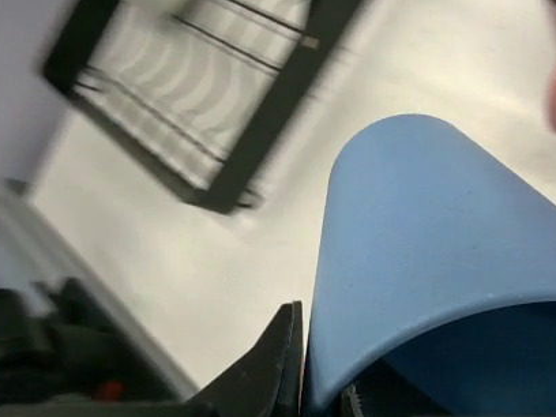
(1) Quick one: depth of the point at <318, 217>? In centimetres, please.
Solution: 42.4 centimetres
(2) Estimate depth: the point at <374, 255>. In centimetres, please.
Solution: 10.6 centimetres
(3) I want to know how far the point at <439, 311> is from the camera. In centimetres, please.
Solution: 8.0 centimetres
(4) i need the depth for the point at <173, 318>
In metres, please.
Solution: 0.492 metres
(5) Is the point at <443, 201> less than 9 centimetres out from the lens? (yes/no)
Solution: no
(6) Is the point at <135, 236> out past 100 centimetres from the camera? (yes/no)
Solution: no
